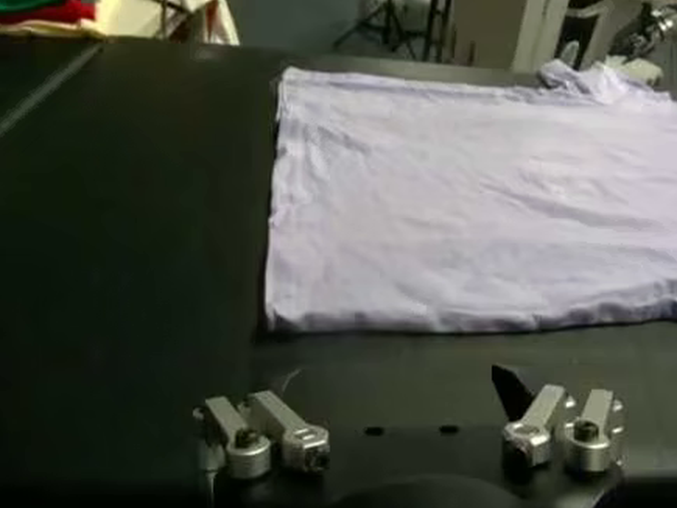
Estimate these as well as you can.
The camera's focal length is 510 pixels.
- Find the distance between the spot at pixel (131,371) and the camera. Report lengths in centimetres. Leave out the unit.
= 25.9
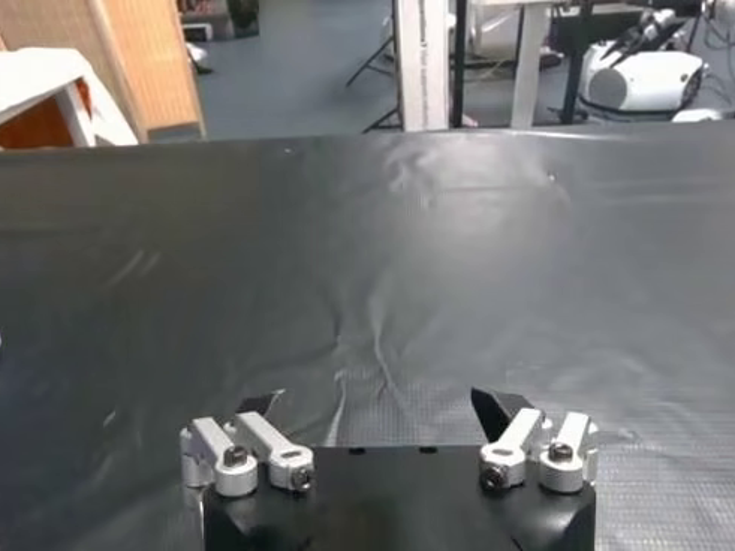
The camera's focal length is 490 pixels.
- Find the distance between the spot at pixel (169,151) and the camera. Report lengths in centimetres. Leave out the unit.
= 58.7
